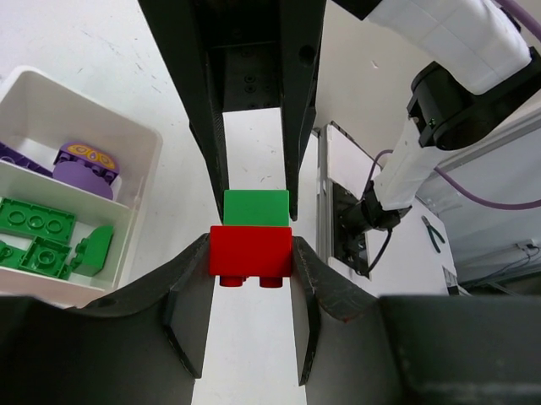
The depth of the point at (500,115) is 0.347 m.
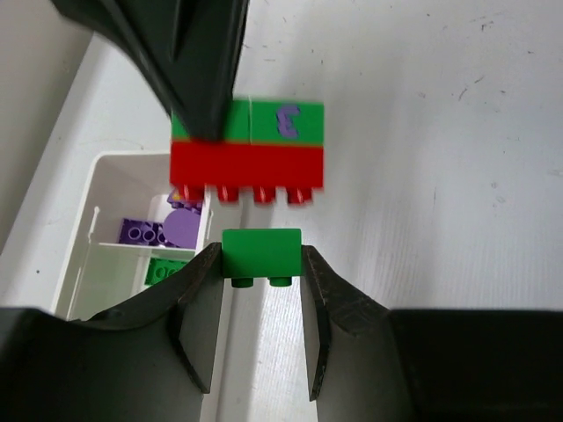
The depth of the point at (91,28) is 0.180 m.
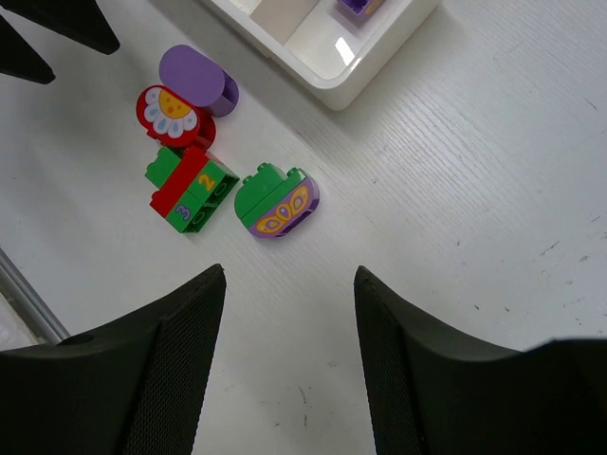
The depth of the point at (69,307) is 0.368 m.
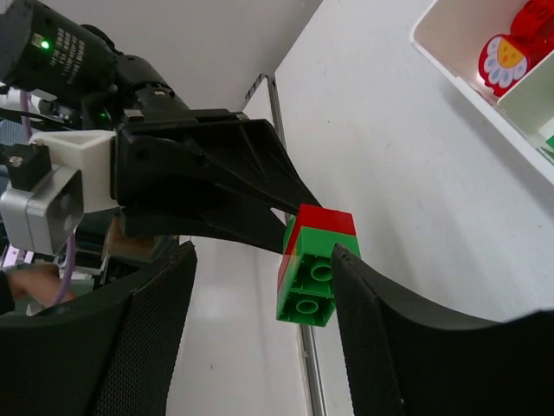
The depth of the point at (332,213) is 0.195 m.
